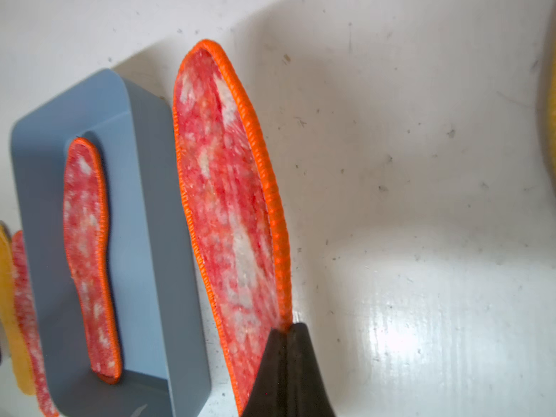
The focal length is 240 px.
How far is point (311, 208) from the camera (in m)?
0.155
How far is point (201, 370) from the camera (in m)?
0.190
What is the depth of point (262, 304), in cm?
10.7
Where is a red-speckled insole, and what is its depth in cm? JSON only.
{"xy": [85, 200], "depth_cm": 22.8}
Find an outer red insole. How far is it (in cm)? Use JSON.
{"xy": [218, 169], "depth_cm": 12.1}
